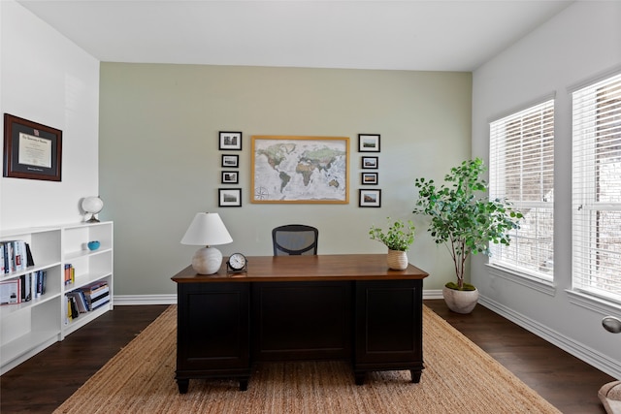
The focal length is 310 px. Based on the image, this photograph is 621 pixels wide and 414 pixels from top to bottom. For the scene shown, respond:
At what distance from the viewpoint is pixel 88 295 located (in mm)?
3135

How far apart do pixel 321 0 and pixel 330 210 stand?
7.11ft

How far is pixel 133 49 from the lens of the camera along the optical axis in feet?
10.9

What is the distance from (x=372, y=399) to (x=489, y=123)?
128 inches

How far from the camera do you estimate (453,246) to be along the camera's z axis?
369 cm

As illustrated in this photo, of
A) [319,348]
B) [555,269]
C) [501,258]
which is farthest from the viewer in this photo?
[501,258]

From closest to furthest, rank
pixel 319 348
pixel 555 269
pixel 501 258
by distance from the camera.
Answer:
pixel 319 348
pixel 555 269
pixel 501 258

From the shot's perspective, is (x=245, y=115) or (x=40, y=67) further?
(x=245, y=115)

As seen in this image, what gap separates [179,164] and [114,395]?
244 cm

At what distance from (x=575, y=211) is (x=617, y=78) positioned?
1021 millimetres

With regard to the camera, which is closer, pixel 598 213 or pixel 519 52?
pixel 598 213

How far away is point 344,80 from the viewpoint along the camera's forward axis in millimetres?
3785

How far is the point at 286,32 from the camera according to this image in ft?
9.73

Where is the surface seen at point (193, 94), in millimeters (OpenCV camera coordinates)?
(-1406, -1353, 3670)

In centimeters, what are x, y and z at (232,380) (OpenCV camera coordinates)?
(-54, 120, 211)

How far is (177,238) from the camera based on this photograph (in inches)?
145

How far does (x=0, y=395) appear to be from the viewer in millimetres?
1946

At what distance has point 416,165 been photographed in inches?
152

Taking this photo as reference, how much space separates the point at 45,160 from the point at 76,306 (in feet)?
4.70

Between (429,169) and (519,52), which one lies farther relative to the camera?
(429,169)

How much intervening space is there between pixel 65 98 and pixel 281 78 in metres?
2.28

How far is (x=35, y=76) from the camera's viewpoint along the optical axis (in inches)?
107

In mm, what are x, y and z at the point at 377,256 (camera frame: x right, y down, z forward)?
(571, 419, 2586)
